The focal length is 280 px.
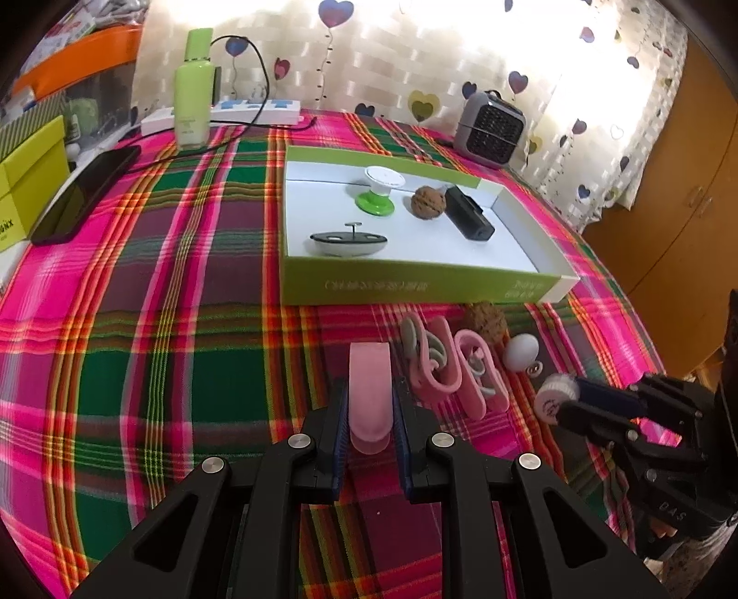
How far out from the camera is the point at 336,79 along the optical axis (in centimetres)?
39.8

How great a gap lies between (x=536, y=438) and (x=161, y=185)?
35.2cm

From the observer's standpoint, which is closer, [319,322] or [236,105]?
[319,322]

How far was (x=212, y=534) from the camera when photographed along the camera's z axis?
43mm

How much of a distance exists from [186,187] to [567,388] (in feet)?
1.05

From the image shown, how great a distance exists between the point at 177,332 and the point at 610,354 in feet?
1.16

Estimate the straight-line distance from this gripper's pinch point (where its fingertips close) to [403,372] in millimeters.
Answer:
24

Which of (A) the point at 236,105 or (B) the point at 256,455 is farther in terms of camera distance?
(A) the point at 236,105

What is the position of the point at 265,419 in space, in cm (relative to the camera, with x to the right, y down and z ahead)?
(-4.5, 4.7, 11.3)

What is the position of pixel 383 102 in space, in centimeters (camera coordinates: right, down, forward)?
(3.2, -43.0, 46.2)

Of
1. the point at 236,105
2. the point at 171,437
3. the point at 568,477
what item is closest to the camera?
the point at 171,437

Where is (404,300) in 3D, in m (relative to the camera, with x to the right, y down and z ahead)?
(0.022, -0.008, 0.168)

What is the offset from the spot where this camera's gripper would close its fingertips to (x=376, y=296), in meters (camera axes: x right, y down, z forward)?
(0.005, -0.044, 0.027)

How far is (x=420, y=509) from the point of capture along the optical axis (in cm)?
10.3

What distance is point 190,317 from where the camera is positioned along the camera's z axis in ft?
0.43

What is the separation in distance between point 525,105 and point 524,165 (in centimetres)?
16.3

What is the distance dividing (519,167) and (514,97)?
0.19 metres

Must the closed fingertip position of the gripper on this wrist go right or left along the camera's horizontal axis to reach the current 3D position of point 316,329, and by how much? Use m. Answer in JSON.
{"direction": "left", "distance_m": 0.027}

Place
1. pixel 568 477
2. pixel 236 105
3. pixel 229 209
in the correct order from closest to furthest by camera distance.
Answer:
pixel 568 477 → pixel 229 209 → pixel 236 105

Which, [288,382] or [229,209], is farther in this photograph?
[229,209]

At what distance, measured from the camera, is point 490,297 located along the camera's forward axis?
18.7 cm

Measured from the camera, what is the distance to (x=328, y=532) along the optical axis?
0.09 metres

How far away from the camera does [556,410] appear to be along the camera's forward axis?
0.418ft

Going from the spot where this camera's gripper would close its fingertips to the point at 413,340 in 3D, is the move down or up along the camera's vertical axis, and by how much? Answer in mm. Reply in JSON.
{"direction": "up", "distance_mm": 21}

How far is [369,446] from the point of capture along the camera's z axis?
0.10m

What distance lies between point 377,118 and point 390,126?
4.1cm

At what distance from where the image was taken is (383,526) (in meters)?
0.10
